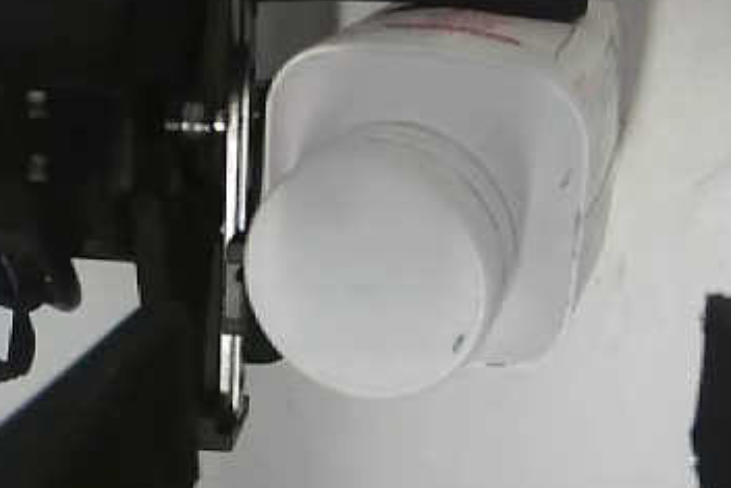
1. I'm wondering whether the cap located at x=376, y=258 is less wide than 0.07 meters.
yes
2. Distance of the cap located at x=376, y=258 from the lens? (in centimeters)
Close to 15.6 centimeters.
